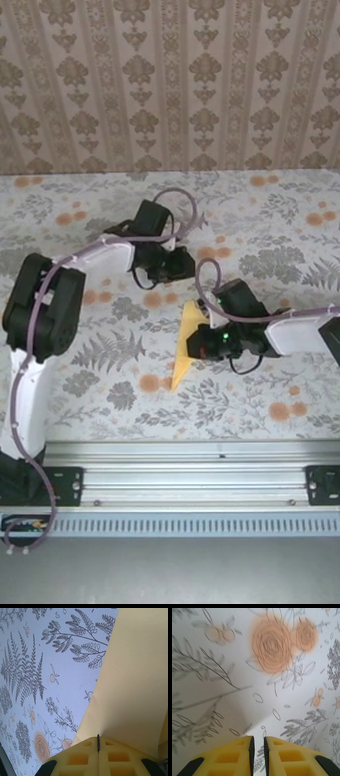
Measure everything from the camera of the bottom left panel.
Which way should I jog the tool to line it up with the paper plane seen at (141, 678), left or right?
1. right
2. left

1

